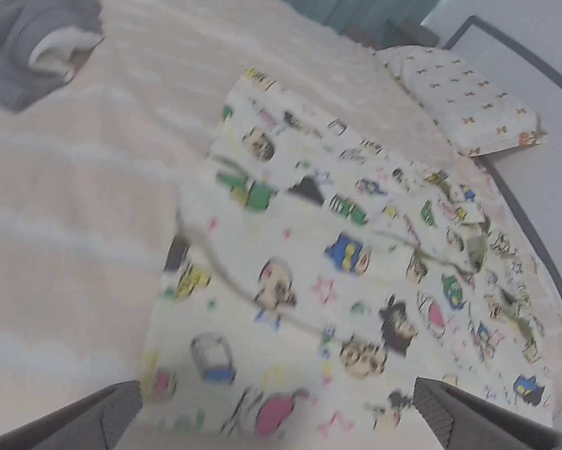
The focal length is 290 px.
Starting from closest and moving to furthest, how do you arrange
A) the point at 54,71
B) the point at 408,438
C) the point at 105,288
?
1. the point at 105,288
2. the point at 408,438
3. the point at 54,71

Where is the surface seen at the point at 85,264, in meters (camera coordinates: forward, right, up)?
(0.154, -0.120, -0.023)

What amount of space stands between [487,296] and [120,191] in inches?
18.51

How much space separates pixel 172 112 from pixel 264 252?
0.172 m

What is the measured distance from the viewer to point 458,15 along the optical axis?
1.122 meters

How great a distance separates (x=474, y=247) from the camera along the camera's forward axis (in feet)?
1.341

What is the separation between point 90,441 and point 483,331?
41.4 cm

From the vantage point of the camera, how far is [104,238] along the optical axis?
0.169 metres

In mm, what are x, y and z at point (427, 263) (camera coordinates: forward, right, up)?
(323, 177, -45)

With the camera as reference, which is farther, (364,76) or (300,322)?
(364,76)

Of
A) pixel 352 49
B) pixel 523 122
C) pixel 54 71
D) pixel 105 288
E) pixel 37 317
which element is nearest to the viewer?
pixel 37 317

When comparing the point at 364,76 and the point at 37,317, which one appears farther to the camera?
the point at 364,76

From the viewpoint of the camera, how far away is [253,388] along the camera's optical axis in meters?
0.153

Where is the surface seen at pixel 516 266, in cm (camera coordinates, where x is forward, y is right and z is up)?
(46.3, 45.7, -7.3)

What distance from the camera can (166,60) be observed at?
1.090ft

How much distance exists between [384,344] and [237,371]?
0.127 metres

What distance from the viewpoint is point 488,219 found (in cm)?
45.5

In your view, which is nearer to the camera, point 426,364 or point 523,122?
point 426,364

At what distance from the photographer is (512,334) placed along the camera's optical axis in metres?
0.328

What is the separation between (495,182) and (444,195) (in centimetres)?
66.9

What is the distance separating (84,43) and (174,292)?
292mm

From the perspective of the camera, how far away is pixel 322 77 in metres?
0.560

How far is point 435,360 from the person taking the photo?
0.786 ft
